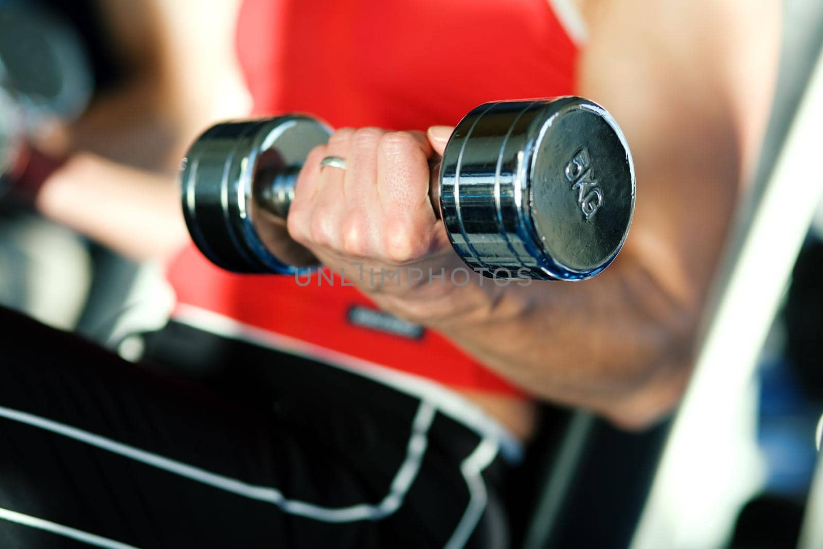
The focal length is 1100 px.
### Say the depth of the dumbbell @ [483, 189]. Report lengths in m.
Roughly 0.505 meters

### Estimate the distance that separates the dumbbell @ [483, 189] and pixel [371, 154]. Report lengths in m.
Roughly 0.076 meters

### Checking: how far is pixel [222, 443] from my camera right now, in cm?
Roughly 70.0 centimeters

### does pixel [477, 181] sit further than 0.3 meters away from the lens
Yes

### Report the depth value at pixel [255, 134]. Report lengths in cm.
Roughly 62.8 centimeters

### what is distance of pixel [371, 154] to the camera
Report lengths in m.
Roughly 0.555 meters

